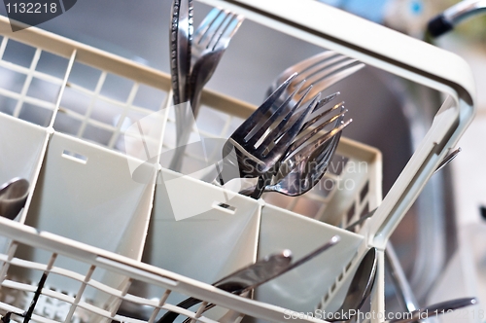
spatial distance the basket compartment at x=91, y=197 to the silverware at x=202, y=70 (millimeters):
113
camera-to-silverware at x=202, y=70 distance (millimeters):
441
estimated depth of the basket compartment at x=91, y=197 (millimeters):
403
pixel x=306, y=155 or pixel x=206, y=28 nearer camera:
pixel x=306, y=155
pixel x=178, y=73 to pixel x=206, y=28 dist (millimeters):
50
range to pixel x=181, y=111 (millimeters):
447
